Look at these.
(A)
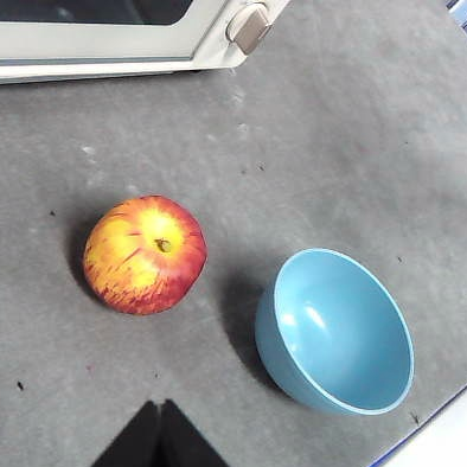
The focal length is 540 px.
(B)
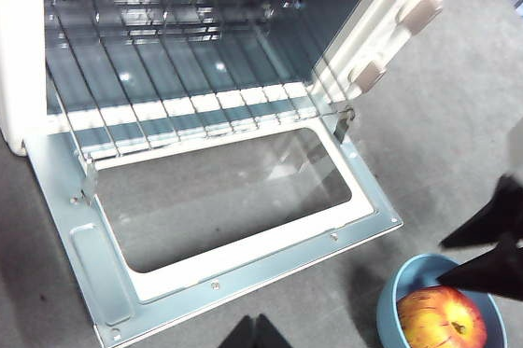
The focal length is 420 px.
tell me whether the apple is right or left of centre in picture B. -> Right
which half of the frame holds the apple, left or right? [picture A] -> Left
